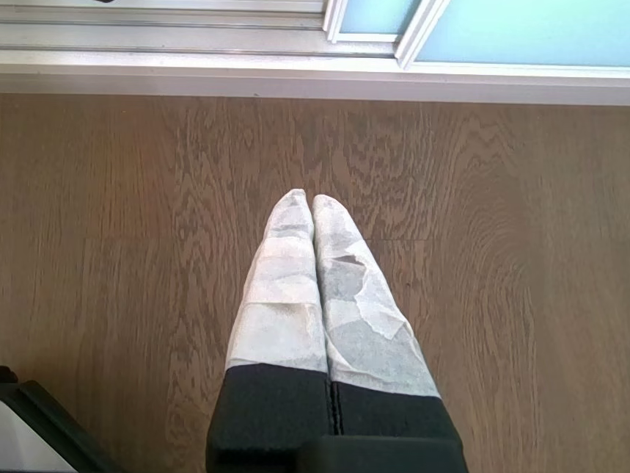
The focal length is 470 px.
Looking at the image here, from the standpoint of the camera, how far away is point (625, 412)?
0.715m

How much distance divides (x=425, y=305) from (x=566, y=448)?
27.3 centimetres

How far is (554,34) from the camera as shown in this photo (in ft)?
2.098

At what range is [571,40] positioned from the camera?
0.653 m

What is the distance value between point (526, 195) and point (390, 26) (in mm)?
325

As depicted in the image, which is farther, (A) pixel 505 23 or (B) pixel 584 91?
(B) pixel 584 91

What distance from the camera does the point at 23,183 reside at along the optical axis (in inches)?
25.81

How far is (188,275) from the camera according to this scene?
0.665 m

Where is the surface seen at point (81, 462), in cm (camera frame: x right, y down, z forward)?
(-20.6, 20.0, 39.7)

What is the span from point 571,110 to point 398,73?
0.300m

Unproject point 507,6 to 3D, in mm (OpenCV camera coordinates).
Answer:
(224, -270, 578)

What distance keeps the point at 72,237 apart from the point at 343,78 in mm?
456

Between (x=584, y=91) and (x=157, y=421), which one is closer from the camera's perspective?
(x=157, y=421)

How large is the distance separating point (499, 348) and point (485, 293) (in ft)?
0.259

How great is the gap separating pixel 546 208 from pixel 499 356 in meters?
0.235

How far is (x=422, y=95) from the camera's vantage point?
0.746 metres

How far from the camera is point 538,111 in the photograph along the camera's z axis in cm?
77.9

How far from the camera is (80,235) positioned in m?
0.653

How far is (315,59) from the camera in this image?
67.1 centimetres

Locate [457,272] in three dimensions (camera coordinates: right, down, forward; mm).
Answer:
(203, 53, 714)
